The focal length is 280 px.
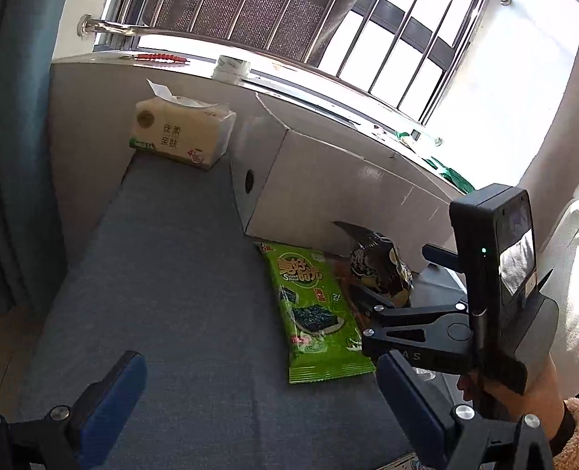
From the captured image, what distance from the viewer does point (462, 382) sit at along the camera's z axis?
0.151 m

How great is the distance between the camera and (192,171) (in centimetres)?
36.5

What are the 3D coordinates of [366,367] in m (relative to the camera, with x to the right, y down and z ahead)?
(0.065, 0.105, 0.202)

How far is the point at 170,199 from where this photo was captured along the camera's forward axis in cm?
29.3

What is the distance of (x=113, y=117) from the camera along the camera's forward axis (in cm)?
41.1

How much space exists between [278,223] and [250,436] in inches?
8.05

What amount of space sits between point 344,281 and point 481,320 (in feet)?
0.509

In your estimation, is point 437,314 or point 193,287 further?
point 193,287

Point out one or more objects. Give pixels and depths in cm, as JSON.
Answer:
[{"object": "tissue pack", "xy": [182, 130], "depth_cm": 34.4}, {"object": "grey-blue cushion", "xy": [177, 320], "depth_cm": 17.8}, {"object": "white cardboard box", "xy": [337, 175], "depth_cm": 26.6}, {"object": "green seaweed snack packet", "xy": [314, 312], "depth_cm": 22.4}, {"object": "black crumpled chip bag", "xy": [378, 261], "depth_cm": 23.1}]

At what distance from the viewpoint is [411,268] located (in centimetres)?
38.8

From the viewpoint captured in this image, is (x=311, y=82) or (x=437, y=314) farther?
(x=311, y=82)

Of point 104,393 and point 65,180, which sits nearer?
point 104,393

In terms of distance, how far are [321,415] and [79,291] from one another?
0.196m

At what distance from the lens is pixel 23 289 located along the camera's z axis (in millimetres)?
409

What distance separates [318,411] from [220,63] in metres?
0.768

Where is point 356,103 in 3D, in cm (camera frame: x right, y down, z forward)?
(26.4, -51.6, 98.2)

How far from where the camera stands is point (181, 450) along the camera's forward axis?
0.109 meters

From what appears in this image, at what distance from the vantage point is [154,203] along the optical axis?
0.274 m
